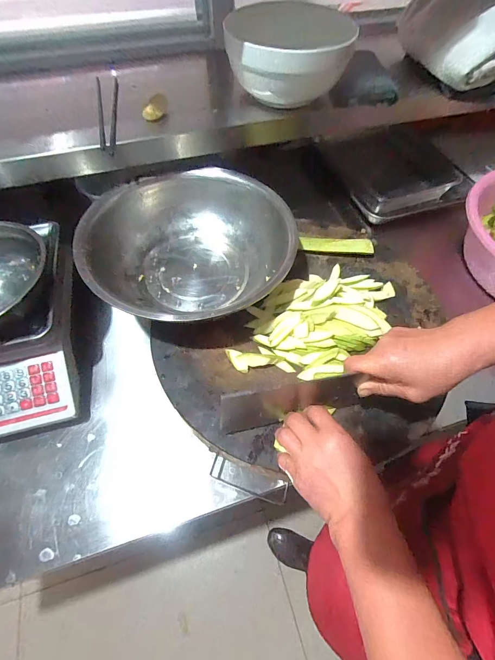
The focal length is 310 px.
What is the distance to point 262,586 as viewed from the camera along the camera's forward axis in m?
1.02

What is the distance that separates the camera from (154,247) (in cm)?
57.0

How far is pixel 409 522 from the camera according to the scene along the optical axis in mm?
327

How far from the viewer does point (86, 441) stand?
46.5 centimetres

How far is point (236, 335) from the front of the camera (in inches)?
19.40

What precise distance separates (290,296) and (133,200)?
0.32m

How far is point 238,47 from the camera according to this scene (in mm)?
448

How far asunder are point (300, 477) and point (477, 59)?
27.76 inches

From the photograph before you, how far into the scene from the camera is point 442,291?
70.9cm

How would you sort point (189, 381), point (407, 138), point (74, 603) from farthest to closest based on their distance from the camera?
point (74, 603), point (407, 138), point (189, 381)

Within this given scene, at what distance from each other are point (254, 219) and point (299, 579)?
1.11 metres

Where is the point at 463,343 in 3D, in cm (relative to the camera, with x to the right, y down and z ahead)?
(21.7, 1.4, 31.2)

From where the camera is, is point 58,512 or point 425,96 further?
point 425,96

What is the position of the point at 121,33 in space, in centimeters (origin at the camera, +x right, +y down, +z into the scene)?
(-26.4, -62.1, 65.0)

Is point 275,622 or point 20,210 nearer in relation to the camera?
point 20,210

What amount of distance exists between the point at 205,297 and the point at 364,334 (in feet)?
0.85

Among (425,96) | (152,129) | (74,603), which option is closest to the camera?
(152,129)

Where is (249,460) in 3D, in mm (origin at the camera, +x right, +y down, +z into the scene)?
(2, 165, 393)

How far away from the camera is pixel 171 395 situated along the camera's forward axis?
1.427 feet

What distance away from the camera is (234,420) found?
415 millimetres

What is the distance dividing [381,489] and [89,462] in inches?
15.37

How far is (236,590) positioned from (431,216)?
123.8cm

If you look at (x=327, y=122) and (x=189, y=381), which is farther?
(x=327, y=122)
